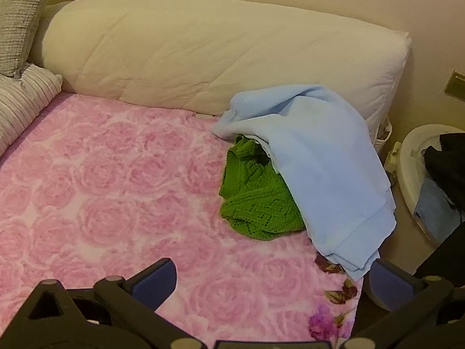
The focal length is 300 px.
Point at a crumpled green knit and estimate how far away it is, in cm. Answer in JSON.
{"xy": [257, 198], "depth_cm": 50.3}
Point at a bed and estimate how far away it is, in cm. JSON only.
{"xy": [80, 182], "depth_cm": 55.1}
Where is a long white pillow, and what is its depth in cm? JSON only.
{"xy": [208, 55], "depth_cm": 61.0}
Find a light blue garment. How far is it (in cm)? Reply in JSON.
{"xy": [319, 174], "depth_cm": 50.1}
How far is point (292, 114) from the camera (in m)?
0.579
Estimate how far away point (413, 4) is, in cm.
57.9
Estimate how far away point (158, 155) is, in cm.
61.2
